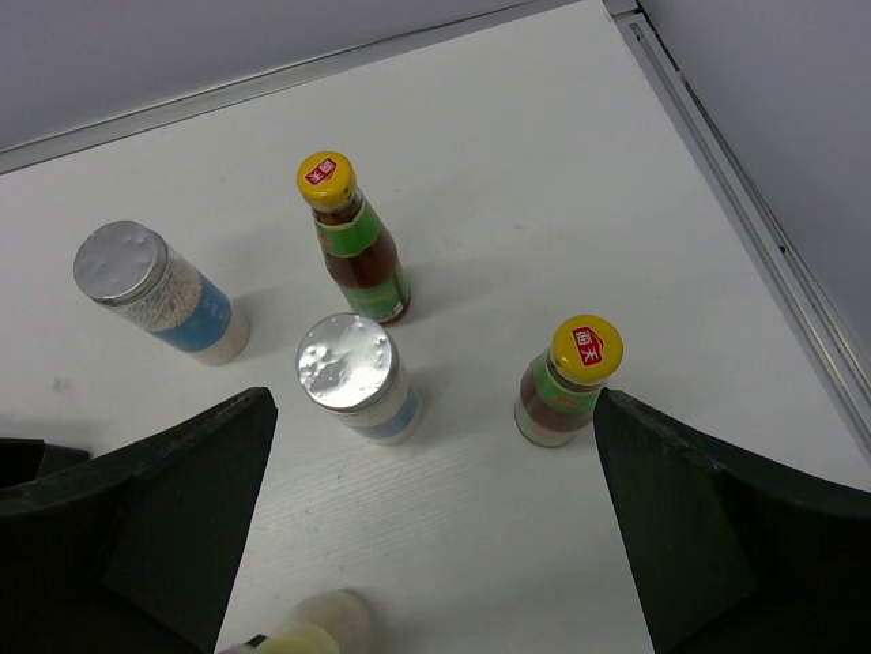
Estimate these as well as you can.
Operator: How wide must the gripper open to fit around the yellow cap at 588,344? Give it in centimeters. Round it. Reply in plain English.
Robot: Just about 3 cm.
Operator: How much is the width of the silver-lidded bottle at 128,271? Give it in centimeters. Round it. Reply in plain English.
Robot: 6 cm or so.
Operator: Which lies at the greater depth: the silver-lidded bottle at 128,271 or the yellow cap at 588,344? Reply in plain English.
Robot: The silver-lidded bottle is further.
